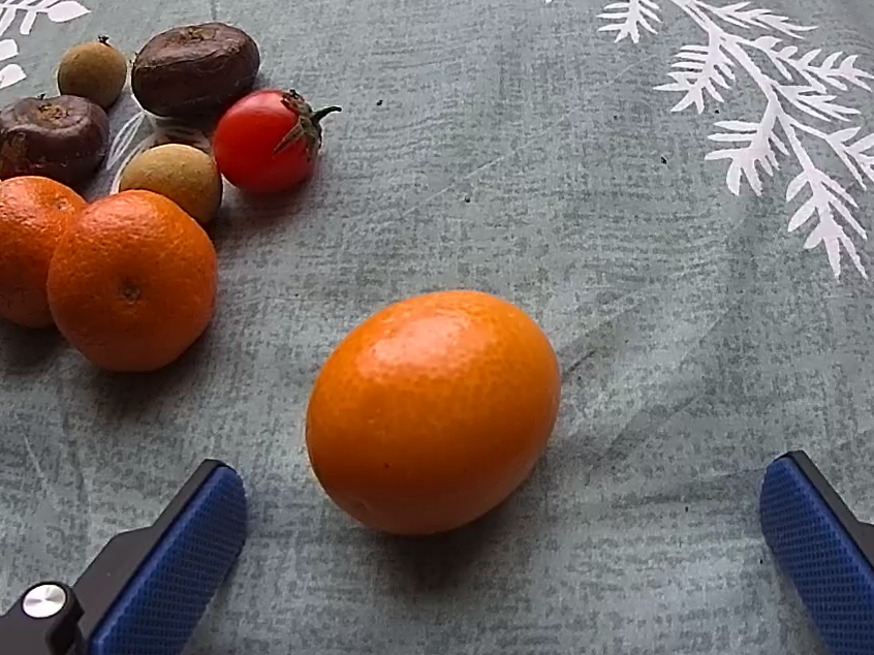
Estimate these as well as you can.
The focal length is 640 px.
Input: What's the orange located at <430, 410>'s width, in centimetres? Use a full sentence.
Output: In reality, the orange located at <430, 410> is 4.3 centimeters wide.
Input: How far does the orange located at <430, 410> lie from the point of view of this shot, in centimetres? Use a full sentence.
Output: Looking through the camera, the orange located at <430, 410> is about 8.9 centimeters away.
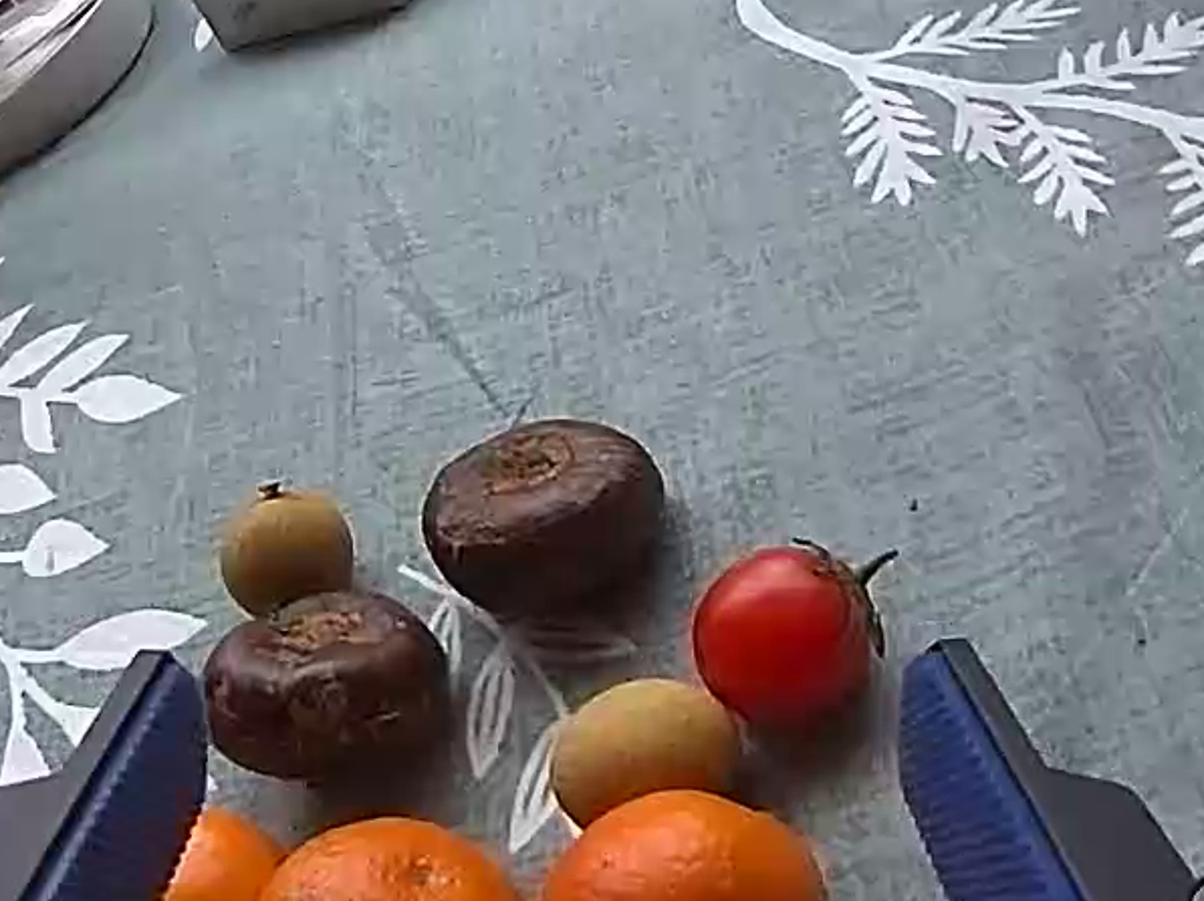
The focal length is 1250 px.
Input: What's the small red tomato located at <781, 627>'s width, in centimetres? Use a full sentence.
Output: In reality, the small red tomato located at <781, 627> is 2.9 centimeters wide.
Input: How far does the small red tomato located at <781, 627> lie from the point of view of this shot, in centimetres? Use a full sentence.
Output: Looking through the camera, the small red tomato located at <781, 627> is about 17.9 centimeters away.
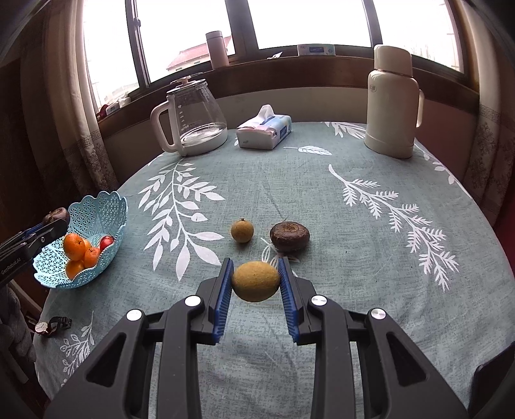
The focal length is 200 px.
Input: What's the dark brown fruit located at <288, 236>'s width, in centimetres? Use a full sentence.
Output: In reality, the dark brown fruit located at <288, 236> is 4.2 centimeters wide.
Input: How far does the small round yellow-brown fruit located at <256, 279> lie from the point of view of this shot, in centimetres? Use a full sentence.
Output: Looking through the camera, the small round yellow-brown fruit located at <256, 279> is about 10.6 centimeters away.
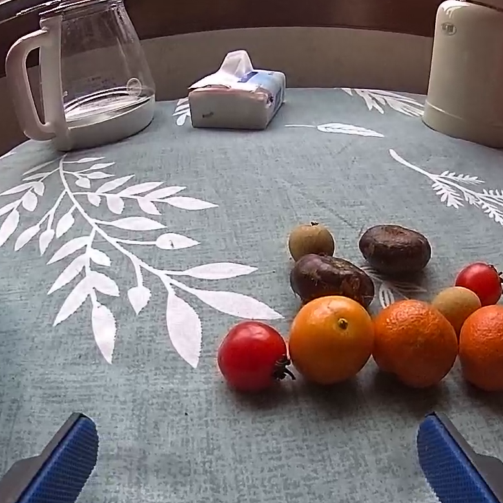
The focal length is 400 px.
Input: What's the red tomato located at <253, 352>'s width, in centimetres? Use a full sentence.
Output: In reality, the red tomato located at <253, 352> is 2.9 centimeters wide.
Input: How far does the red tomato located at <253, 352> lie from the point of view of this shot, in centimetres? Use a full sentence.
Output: Looking through the camera, the red tomato located at <253, 352> is about 15.9 centimeters away.
